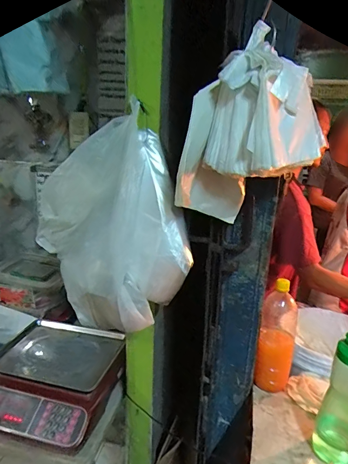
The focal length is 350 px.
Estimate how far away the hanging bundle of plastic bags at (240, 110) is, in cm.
60.7
